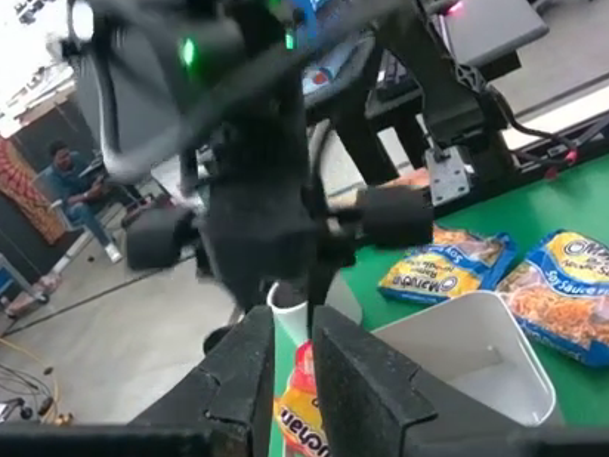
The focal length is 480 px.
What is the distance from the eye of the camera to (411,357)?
44.4cm

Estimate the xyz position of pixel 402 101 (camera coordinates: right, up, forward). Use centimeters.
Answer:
(20.8, 27.4, 107.2)

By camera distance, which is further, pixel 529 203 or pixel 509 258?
pixel 529 203

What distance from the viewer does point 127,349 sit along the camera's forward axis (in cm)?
289.3

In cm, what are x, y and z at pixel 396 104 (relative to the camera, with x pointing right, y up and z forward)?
(19.7, 26.9, 107.8)

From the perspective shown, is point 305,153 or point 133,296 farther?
point 133,296

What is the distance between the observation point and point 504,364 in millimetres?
426

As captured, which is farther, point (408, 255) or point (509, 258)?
point (408, 255)

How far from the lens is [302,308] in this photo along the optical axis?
21.37 inches

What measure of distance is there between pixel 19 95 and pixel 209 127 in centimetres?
562.9

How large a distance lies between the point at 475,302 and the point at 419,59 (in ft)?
0.95

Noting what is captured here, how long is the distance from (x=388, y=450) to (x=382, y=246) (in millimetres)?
226

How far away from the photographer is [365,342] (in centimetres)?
8.6

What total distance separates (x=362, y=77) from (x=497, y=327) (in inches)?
30.84

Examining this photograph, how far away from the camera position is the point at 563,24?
343.4 centimetres

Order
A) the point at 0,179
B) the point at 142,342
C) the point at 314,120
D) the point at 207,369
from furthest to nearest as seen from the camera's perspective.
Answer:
the point at 0,179 → the point at 142,342 → the point at 314,120 → the point at 207,369

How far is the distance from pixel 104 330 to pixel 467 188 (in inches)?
128.25

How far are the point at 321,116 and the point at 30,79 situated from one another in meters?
4.97

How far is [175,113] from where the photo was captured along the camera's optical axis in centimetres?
18.8

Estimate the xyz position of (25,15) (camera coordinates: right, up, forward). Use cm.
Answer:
(-289.3, 221.9, 470.5)

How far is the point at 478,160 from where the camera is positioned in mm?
659

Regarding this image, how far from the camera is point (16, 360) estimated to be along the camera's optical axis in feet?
11.79

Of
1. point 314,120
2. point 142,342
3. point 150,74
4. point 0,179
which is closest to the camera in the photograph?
point 150,74
